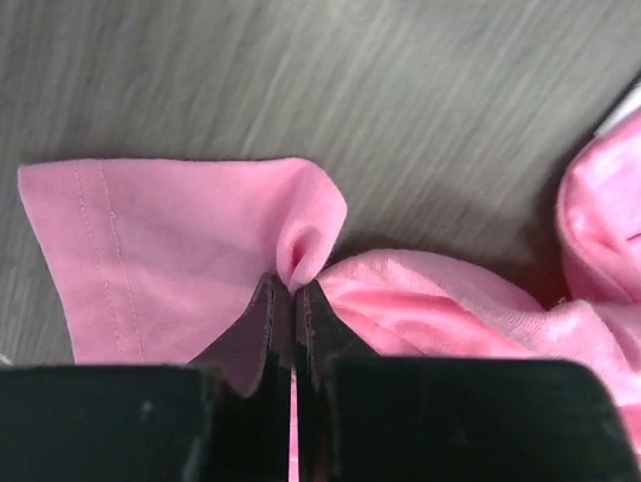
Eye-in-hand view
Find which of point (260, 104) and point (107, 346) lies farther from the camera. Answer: Point (107, 346)
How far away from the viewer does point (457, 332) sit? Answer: 0.160 m
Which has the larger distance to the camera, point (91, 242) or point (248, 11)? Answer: Point (91, 242)
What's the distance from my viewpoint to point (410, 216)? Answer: 0.146 m
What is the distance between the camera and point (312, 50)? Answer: 0.112 m
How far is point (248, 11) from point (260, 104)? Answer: 0.022 m
